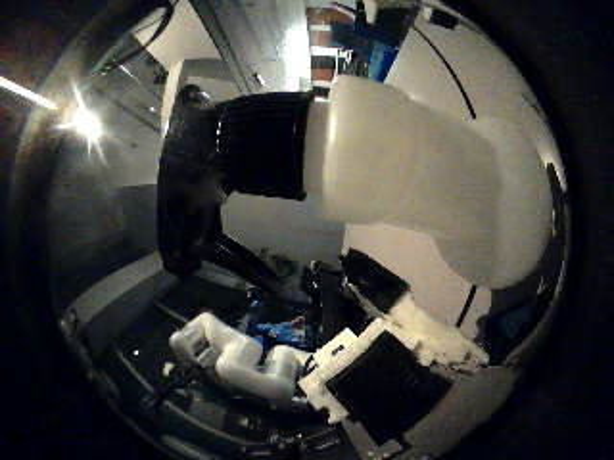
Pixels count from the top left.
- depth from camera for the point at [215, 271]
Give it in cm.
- 254 cm
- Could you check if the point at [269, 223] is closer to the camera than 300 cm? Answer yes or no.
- yes
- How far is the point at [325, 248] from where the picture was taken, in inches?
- 83 in
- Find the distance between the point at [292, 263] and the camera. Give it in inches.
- 89 in
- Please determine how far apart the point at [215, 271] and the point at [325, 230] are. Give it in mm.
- 2307 mm
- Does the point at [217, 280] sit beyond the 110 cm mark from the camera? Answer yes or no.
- yes
